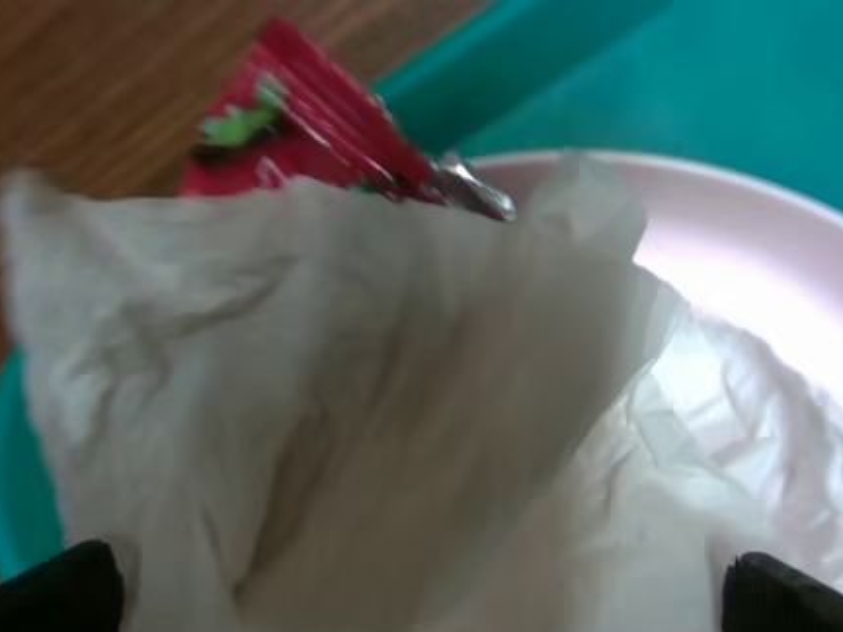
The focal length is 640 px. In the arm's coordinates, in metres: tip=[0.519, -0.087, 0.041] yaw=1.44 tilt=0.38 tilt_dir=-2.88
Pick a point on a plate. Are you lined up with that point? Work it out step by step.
Plate: pixel (771, 262)
Spot straight below the gripper: (423, 565)
Error right in the picture ≈ 0.056 m
Error up in the picture ≈ 0.049 m
Picture right, in the arm's axes = (cos(yaw), sin(yaw)) = (cos(1.44), sin(1.44)) = (0.130, 0.991)
Picture up, in the arm's axes = (-sin(yaw), cos(yaw)) = (-0.991, 0.130)
Move = error right × picture right + error up × picture up = 0.056 × (0.130, 0.991) + 0.049 × (-0.991, 0.130) = (-0.041, 0.062) m
New position = tip + move = (0.519, -0.087) + (-0.041, 0.062) = (0.478, -0.025) m
Length of the move = √((-0.041)² + 0.062²) = 0.074 m
Lined up (within 0.02 m)? 0.074 ≥ 0.02, so no
